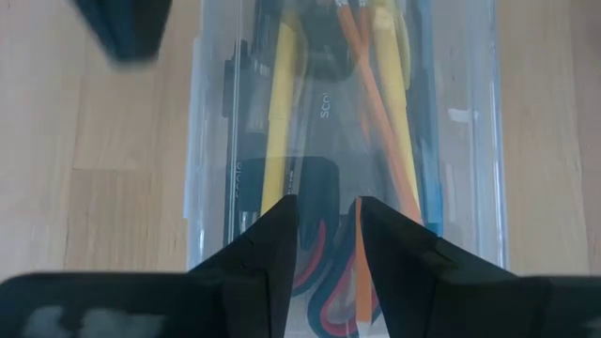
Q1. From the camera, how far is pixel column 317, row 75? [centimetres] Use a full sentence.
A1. Looking through the camera, pixel column 317, row 75 is about 15.4 centimetres away.

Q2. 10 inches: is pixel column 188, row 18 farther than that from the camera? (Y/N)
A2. N

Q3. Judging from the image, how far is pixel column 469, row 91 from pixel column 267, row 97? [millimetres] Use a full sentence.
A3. Measured point to point, pixel column 469, row 91 and pixel column 267, row 97 are 109 millimetres apart.

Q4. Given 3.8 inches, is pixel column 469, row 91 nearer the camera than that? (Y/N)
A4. N

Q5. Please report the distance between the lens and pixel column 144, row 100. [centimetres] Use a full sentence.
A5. From the viewpoint of this photo, pixel column 144, row 100 is 13.7 centimetres away.

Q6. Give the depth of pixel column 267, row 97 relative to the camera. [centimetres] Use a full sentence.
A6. From the viewpoint of this photo, pixel column 267, row 97 is 15.1 centimetres away.

